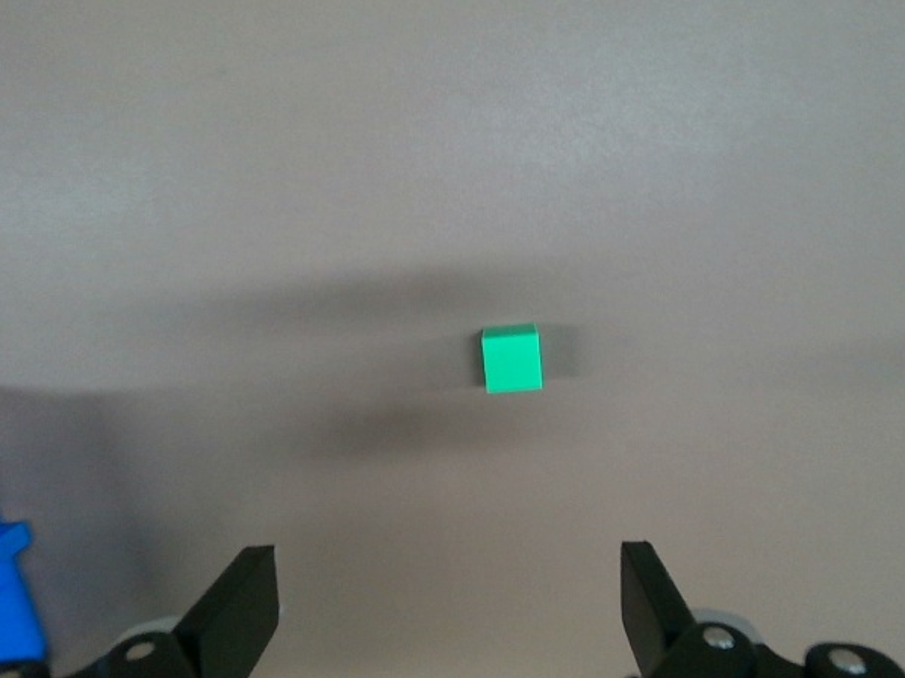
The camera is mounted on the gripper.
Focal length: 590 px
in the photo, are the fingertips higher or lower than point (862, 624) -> higher
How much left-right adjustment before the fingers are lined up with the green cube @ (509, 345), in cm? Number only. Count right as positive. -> +2.6
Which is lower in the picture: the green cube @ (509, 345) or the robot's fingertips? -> the robot's fingertips
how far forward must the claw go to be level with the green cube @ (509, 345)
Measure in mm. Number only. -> 214
